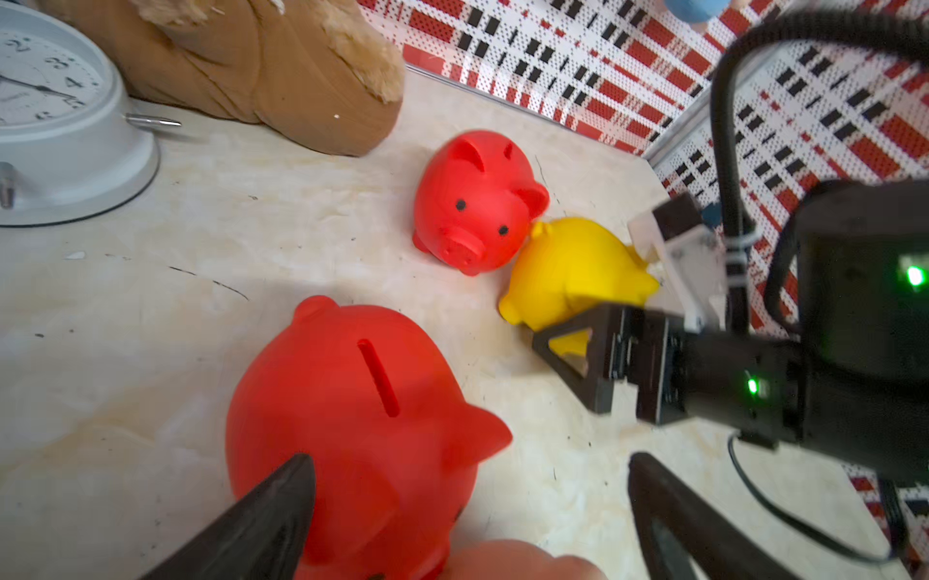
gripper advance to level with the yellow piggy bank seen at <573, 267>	18.0 cm.
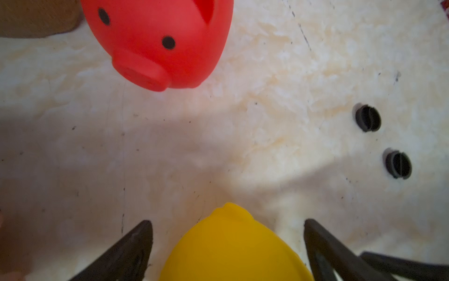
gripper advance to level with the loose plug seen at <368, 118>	13.7 cm.
